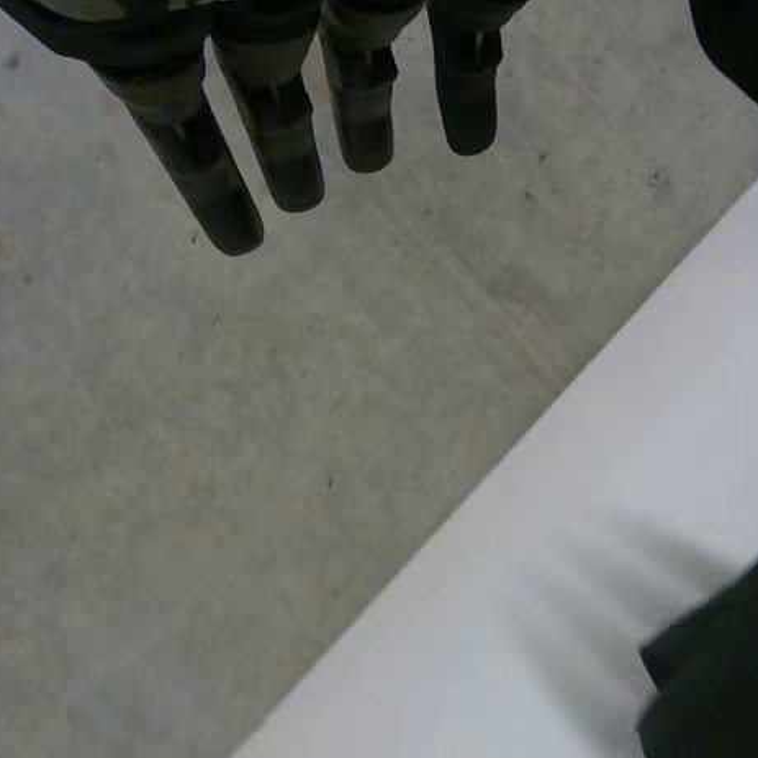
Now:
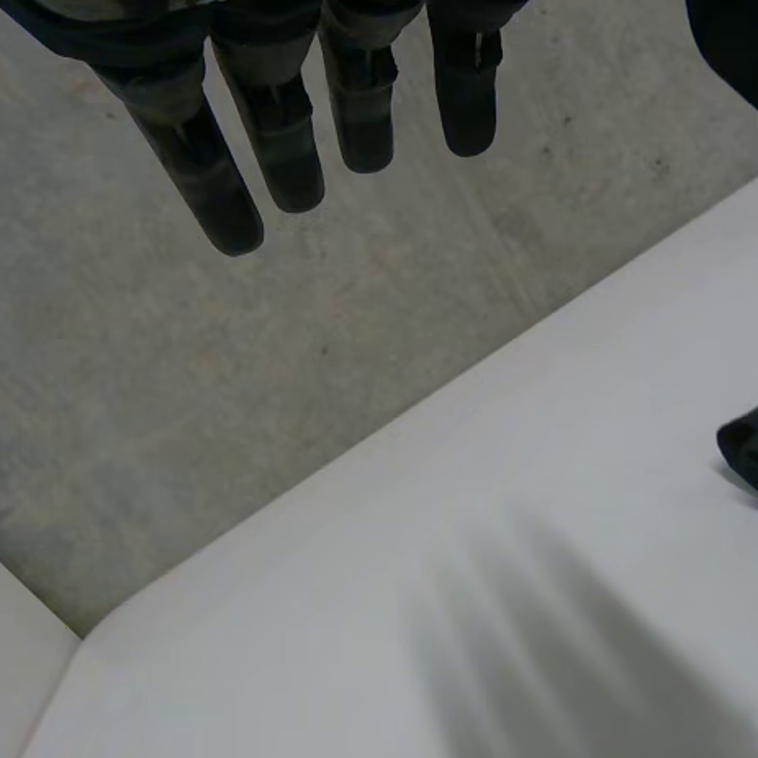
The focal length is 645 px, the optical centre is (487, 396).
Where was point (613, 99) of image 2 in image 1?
[587, 121]
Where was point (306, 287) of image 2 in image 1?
[293, 415]
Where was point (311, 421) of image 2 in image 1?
[334, 566]
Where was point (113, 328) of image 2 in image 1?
[81, 518]
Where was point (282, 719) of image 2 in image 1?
out of view
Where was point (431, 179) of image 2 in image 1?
[406, 259]
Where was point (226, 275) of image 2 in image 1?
[198, 425]
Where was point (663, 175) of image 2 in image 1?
[665, 190]
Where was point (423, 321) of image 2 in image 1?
[435, 420]
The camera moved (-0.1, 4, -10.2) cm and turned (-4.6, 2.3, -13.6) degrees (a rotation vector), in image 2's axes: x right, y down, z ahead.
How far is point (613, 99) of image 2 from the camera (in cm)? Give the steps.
Match in image 1: (587, 121)
Lens distortion: small
Corrected for the turn = (587, 121) rotated by (4.6, -2.3, 13.6) degrees = (634, 90)
Shift in x = 634 - 613 = 21 px
Pixels from centre = 634 - 487 = 147 px
Depth = (focal length * move right - pixels from centre * move ahead) / shift = (645 * (-0.1) - 147 * (-10.2)) / 21 = (-64.5 - (-1499.4)) / 21 = 1434.9 / 21 = 68.3 cm
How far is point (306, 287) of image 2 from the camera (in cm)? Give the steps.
Match in image 1: (293, 415)
Lens distortion: small
Corrected for the turn = (293, 415) rotated by (4.6, -2.3, 13.6) degrees = (271, 314)
Shift in x = 271 - 306 = -35 px
Pixels from centre = 271 - 487 = -216 px
Depth = (focal length * move right - pixels from centre * move ahead) / shift = (645 * (-0.1) - (-216) * (-10.2)) / (-35) = (-64.5 - 2203.2) / (-35) = -2267.7 / (-35) = 64.8 cm
